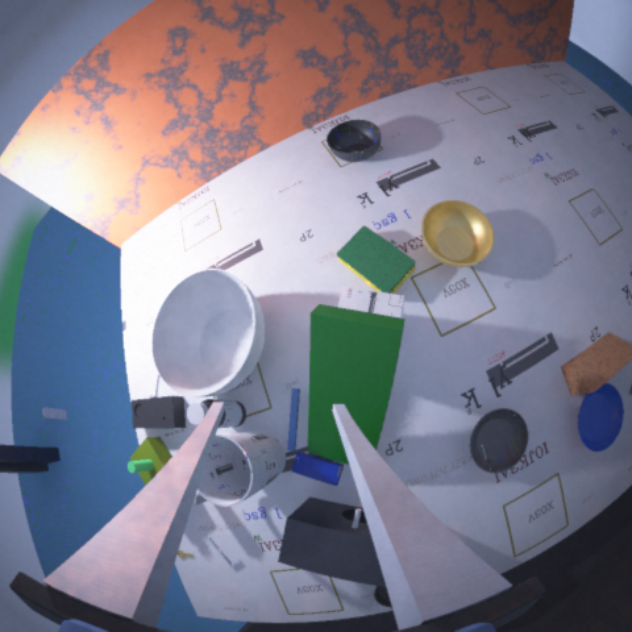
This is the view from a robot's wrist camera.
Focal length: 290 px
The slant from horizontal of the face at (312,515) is 90°.
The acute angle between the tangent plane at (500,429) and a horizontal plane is 0°.
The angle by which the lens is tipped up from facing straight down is 23°.
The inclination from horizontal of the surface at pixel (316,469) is 0°.
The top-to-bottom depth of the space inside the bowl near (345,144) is 2 inches.
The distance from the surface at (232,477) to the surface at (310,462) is 5 inches.
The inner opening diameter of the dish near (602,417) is 4 inches.
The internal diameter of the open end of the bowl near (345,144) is 4 inches.
